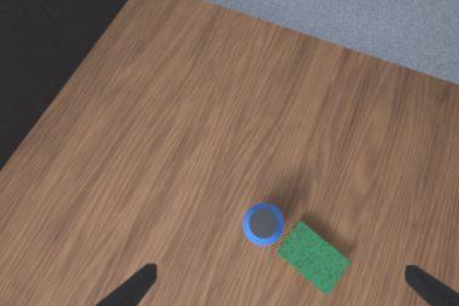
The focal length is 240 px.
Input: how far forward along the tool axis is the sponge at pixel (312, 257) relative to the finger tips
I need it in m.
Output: 0.212
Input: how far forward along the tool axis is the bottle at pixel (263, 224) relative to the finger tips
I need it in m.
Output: 0.136
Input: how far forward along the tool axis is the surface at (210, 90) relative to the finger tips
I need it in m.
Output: 0.353
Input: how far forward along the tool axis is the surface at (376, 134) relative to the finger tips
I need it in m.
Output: 0.316
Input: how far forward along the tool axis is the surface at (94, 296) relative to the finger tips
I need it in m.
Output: 0.227
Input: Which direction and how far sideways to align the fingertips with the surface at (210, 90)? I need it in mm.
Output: left: 102
